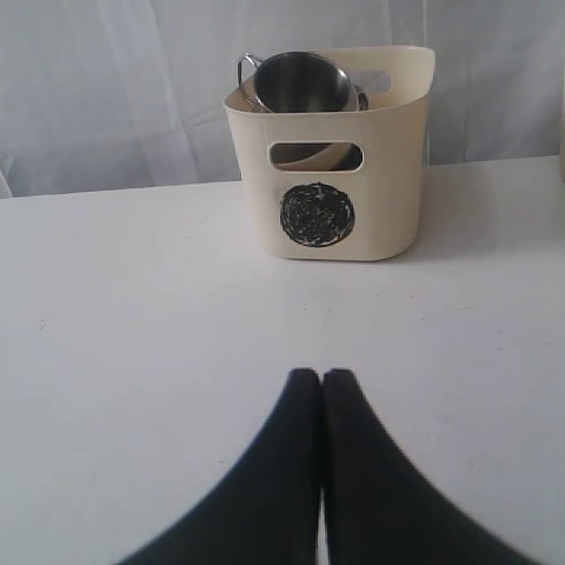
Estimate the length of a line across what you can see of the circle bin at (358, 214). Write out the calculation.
True size ≈ 15.6 cm
Edges: (237, 153), (421, 153)
Apparent size = 421 − 237 = 184 px
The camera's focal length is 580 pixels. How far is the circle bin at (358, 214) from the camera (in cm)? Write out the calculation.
Depth = focal length × true size ÷ apparent size = 580 × 15.6 ÷ 184 = 49.2 cm
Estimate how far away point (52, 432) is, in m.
0.37
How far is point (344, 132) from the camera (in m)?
0.45
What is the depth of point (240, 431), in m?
0.36
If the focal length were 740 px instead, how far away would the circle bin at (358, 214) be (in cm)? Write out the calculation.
Depth = focal length × true size ÷ apparent size = 740 × 15.6 ÷ 184 = 62.7 cm
